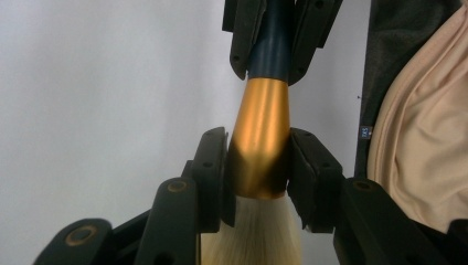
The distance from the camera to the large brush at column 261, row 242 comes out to three inches.
